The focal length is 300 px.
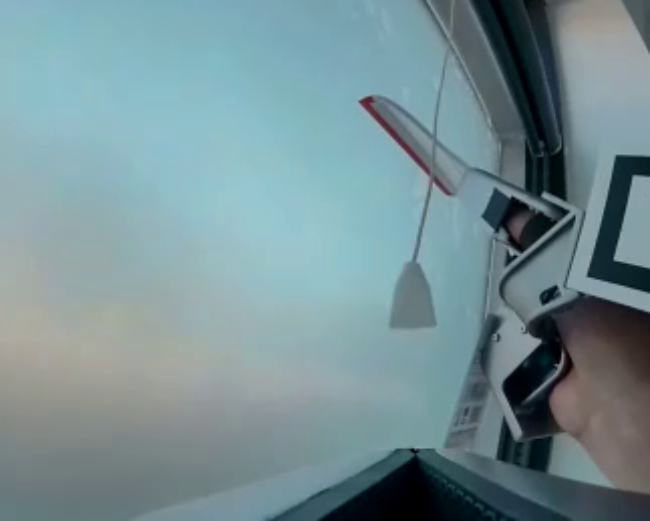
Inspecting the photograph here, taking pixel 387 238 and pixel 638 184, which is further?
pixel 387 238

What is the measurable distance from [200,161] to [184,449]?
14.1 centimetres

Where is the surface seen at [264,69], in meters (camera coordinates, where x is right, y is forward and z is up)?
(-0.041, 0.181, 0.117)

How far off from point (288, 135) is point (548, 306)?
17.4 cm

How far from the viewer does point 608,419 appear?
80 mm

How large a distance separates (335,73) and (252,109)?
0.085 meters

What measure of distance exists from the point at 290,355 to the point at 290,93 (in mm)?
165

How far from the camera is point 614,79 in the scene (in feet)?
1.494

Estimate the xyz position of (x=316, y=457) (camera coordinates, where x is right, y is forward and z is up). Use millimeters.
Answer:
(-12, 191, -137)

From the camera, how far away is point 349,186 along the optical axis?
0.228 meters

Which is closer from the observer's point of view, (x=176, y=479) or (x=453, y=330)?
(x=176, y=479)

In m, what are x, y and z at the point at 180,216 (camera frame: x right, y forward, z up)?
(-0.069, 0.148, 0.022)

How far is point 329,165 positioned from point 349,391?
0.164m

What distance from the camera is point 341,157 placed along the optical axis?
0.223m

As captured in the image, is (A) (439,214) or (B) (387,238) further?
(A) (439,214)

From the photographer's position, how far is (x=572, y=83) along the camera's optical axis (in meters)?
0.534

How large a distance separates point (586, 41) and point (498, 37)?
0.602 metres

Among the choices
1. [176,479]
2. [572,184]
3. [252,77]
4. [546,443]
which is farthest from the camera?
[572,184]

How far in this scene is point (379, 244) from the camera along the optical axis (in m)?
0.249

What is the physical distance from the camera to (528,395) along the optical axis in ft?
0.418

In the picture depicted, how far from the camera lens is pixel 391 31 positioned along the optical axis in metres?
0.275

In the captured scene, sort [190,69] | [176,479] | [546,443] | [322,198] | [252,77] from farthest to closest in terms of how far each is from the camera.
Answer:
[546,443] → [322,198] → [252,77] → [190,69] → [176,479]

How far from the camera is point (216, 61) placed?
160mm
